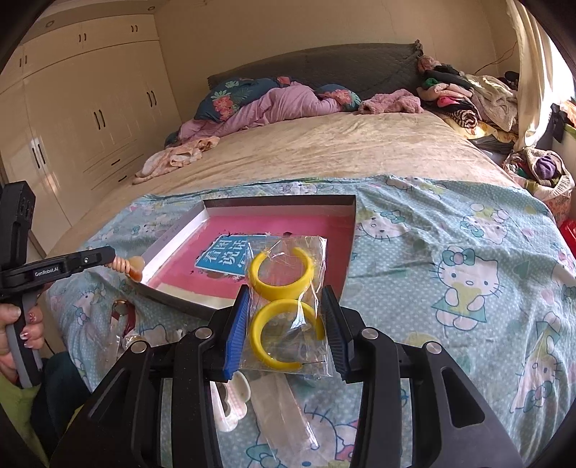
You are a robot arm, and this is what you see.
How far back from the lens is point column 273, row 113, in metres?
About 1.342 metres
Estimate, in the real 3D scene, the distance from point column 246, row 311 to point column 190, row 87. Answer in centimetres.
About 304.8 centimetres
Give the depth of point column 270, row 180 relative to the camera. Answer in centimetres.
About 50.9 centimetres
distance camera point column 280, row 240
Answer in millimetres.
About 148 millimetres
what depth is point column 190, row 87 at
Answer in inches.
About 84.4 inches
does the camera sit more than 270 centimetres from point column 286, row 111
No
